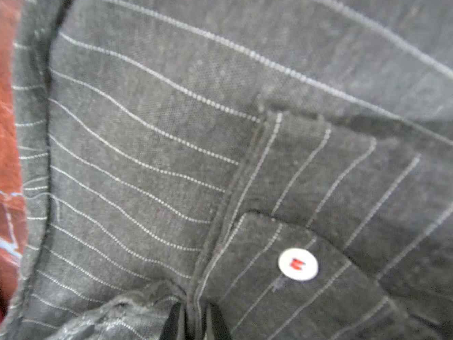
the white button at (x=298, y=264) vertical alignment error from the gripper axis, hand camera (mm) = 33 up
L/R offset from the gripper to the white button at (x=298, y=264) (mm) = 34 right
the white button at (x=298, y=264) range from camera (mm) = 75
